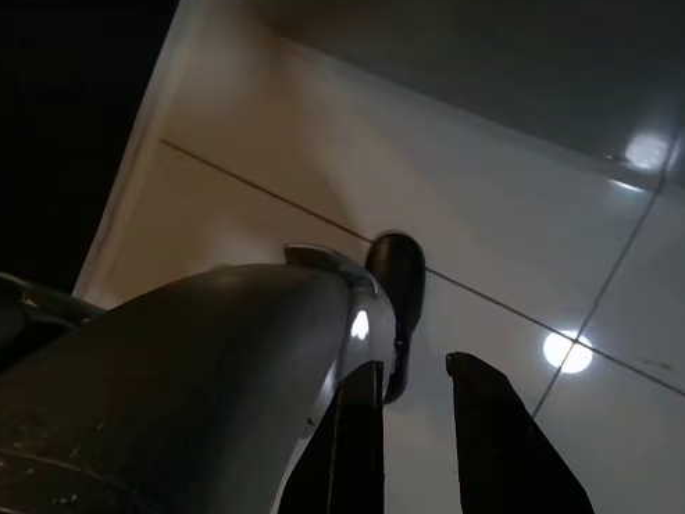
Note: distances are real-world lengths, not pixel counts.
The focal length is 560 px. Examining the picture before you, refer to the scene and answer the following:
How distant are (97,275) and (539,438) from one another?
0.77 meters

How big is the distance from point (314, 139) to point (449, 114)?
164mm

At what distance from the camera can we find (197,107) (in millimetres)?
731

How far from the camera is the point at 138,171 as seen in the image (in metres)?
0.76

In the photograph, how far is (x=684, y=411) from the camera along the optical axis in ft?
2.01

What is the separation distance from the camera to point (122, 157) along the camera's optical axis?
0.77 metres

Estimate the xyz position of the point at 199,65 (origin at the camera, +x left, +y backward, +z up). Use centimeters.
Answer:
(17.9, -72.5, 24.0)

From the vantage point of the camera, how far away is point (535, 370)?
2.109 feet

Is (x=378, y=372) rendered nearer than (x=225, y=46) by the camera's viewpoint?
Yes

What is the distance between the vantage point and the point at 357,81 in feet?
2.22

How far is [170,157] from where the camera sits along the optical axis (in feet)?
2.44

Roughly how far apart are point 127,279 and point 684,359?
69.2cm

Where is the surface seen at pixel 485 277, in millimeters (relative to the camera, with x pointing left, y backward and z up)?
(-168, -654, -24)

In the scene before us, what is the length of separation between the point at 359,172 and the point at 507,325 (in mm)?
252

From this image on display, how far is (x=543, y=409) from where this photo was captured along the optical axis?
641 millimetres

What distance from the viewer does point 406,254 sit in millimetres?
638

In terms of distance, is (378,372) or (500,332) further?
(500,332)

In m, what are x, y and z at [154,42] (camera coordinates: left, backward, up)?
(0.237, -0.734, 0.272)

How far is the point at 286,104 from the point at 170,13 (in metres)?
0.19

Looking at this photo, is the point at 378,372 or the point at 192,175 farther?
the point at 192,175

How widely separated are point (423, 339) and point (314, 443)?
59.9 centimetres
